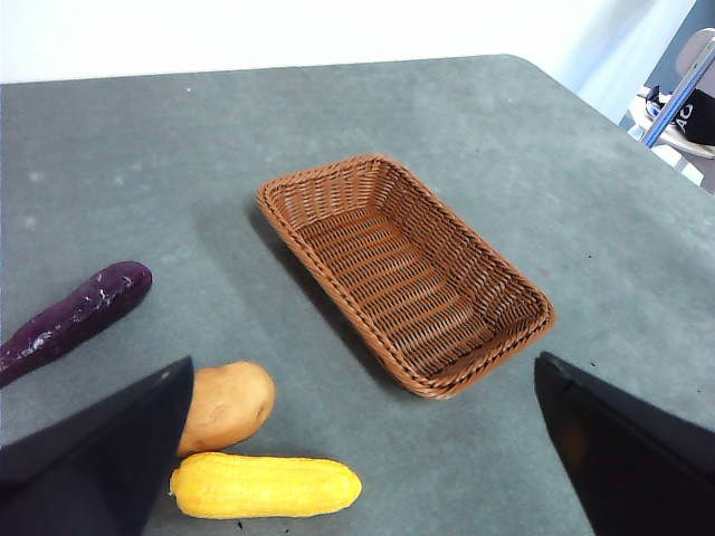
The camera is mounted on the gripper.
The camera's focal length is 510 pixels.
Considering the bumpy yellow corn and the basket @ x=430, y=296, the object closer to the gripper's fingertips is the bumpy yellow corn.
With the potato and the purple eggplant compared, the object at the greater distance from the fingertips is the purple eggplant.
